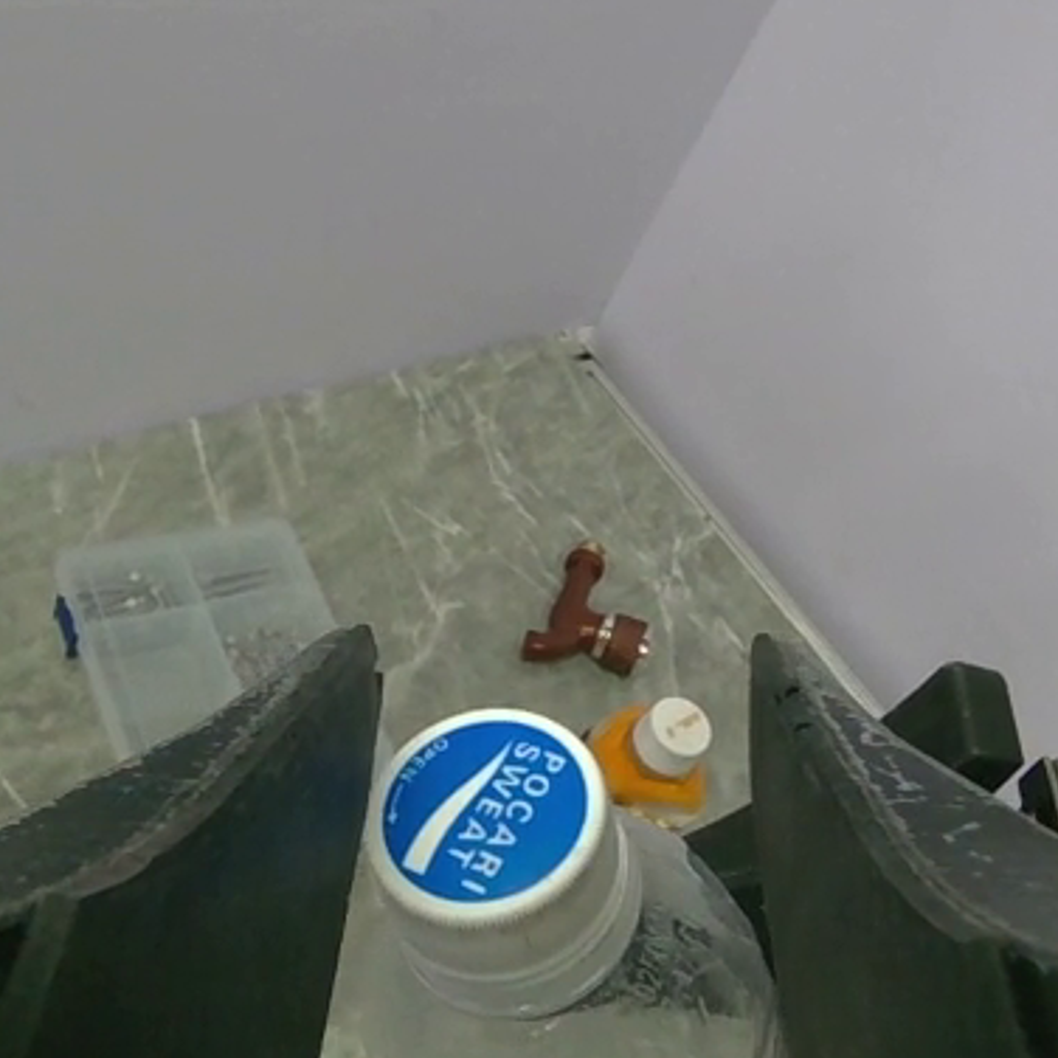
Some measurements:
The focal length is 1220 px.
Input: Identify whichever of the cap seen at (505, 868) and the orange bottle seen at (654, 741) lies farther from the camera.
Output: the orange bottle
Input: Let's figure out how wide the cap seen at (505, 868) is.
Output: roughly 2.7 centimeters
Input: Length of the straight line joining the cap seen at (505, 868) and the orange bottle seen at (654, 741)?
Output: roughly 39.0 centimeters
